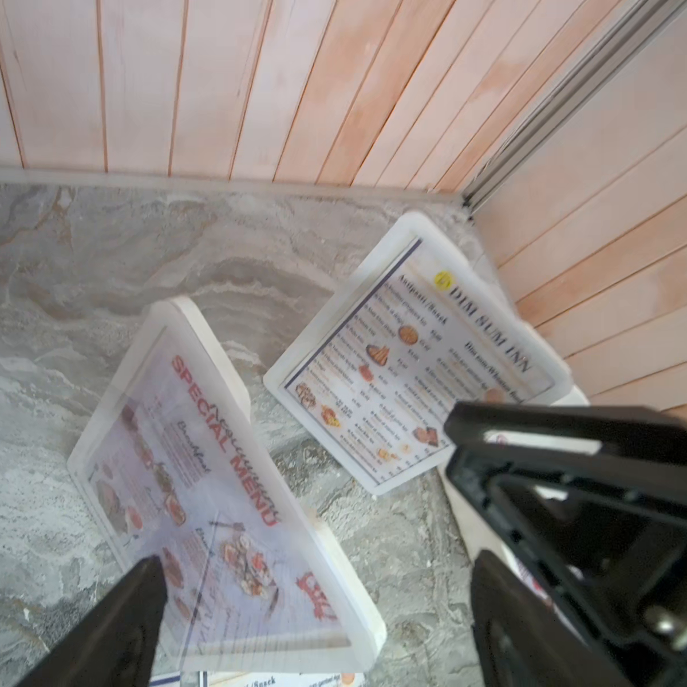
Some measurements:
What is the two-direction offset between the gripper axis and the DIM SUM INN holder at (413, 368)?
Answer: 7.8 cm right, 6.5 cm down
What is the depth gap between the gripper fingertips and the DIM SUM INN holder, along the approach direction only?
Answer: 21.0 cm
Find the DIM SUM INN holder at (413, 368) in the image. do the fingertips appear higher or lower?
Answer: lower
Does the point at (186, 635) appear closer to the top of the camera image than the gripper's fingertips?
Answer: no
